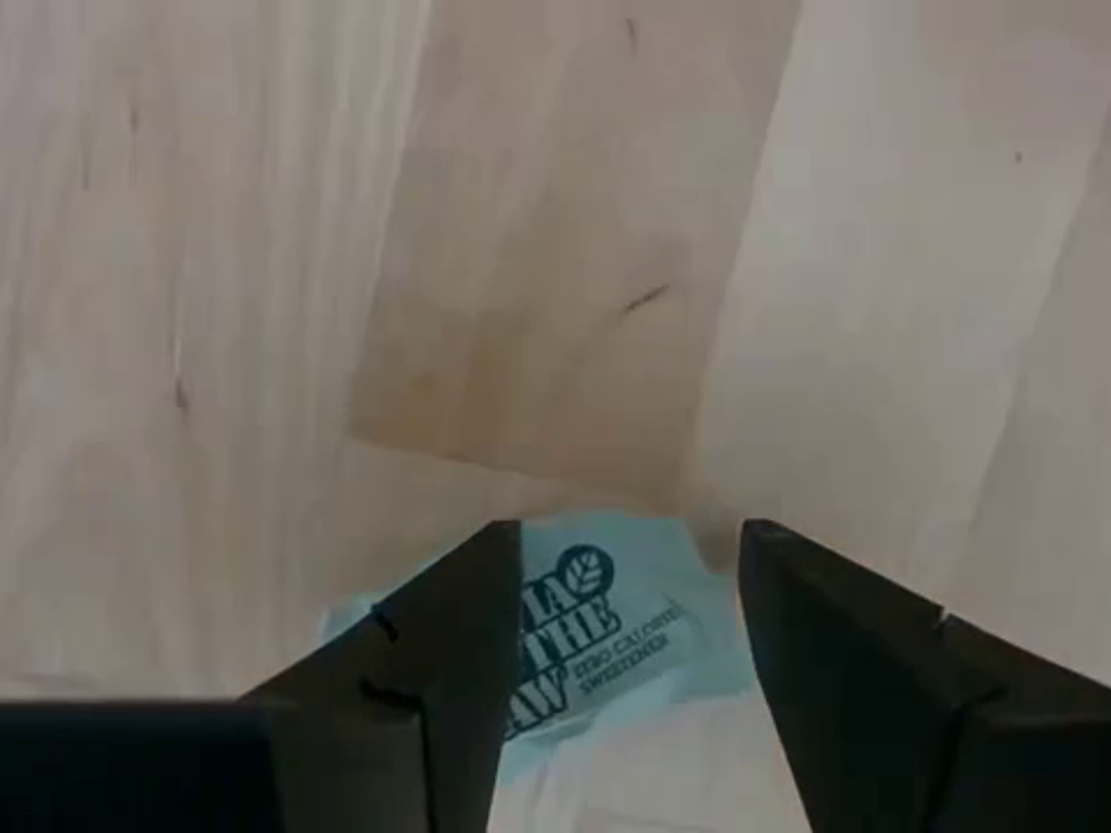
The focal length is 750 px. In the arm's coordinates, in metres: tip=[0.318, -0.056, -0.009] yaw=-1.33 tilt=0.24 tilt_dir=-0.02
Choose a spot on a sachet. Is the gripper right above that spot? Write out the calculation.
Sachet: at (586, 630)
Going straight down, the gripper lands at: (627, 547)
Error right in the picture ≈ -0.006 m
Error up in the picture ≈ -0.011 m
Picture right, in the arm's axes = (cos(yaw), sin(yaw)) = (cos(-1.33), sin(-1.33)) = (0.238, -0.971)
Picture up, in the arm's axes = (-sin(yaw), cos(yaw)) = (0.971, 0.238)
Move = error right × picture right + error up × picture up = -0.006 × (0.238, -0.971) + (-0.011) × (0.971, 0.238) = (-0.012, 0.003) m
New position = tip + move = (0.318, -0.056) + (-0.012, 0.003) = (0.306, -0.053) m
Length of the move = √((-0.012)² + 0.003²) = 0.012 m
Lined up (within 0.02 m)? 0.012 < 0.02, so yes
